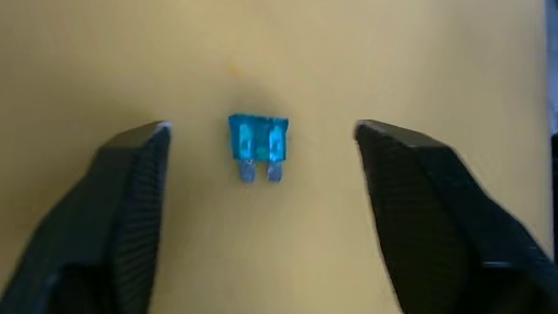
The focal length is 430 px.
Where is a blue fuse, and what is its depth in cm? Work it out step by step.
Pixel: (258, 137)
Edge pixels: (232, 148), (286, 148)
Apparent span = 286 - 232 = 54 px
True span ≈ 1.5 cm
Distance = focal length × true span / apparent span = 430 × 1.5 / 54 = 11.9 cm
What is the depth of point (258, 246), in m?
0.11
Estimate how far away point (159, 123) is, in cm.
8.7
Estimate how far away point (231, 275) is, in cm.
10.4
